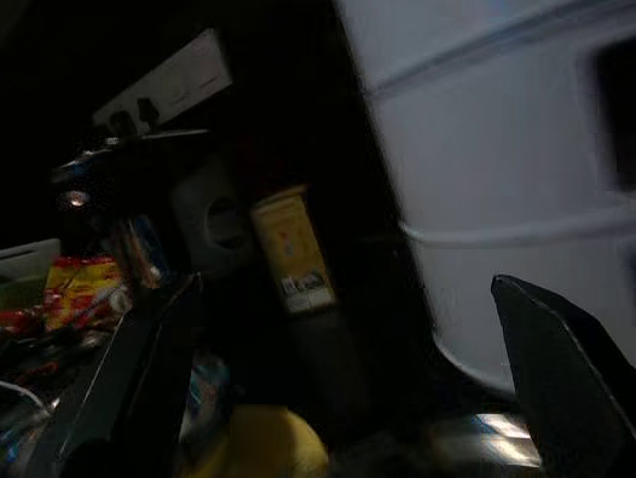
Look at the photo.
Measured from the camera, the point at (452, 361) is 36 cm away.
From the viewpoint of this photo, the point at (603, 391) is 7 cm away.
Of the point at (455, 110) and the yellow box seen at (294, 253), the shallower in depth is the point at (455, 110).
From where the picture was taken, the point at (133, 404) is about 7 cm away.
Taking depth into account, the yellow box seen at (294, 253) and the point at (603, 391) are 54 cm apart.
In this image, the depth of the point at (196, 50) is roughly 69 cm.
Along the camera's viewing axis, the point at (59, 476) is 6 cm out.
